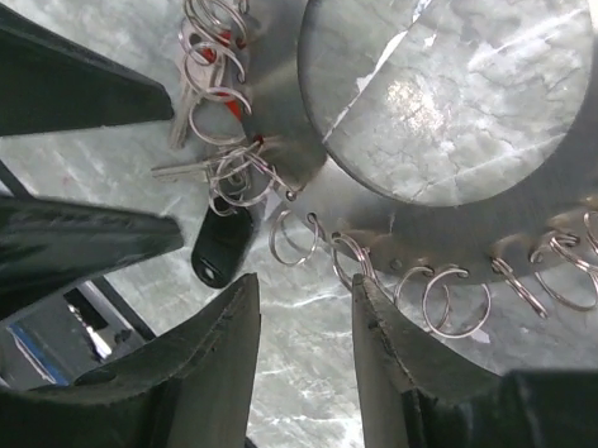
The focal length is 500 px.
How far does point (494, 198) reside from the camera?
15.0 centimetres

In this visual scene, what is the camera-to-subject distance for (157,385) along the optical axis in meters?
0.07

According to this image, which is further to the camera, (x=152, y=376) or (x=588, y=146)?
(x=588, y=146)

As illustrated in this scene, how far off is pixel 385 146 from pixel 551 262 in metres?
0.06

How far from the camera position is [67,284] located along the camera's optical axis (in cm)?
13.6

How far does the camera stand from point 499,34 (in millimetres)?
135

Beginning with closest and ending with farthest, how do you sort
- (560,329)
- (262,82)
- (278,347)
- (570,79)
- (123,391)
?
(123,391)
(570,79)
(560,329)
(262,82)
(278,347)

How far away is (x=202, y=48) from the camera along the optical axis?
18.5 centimetres

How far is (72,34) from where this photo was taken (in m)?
0.22

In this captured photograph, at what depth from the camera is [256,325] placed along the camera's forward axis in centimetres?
14.6

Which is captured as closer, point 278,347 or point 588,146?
point 588,146

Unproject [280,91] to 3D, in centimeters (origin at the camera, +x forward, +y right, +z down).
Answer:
(17.4, -0.6, -4.6)

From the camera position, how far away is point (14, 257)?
0.12 m

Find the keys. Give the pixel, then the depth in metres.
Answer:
(181, 171), 0.211 metres

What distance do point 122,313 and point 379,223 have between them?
0.541 feet

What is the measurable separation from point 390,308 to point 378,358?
28 mm

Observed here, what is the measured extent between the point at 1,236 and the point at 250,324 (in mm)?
62

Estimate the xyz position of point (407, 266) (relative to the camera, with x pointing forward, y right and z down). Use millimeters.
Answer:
(172, 38, 15)
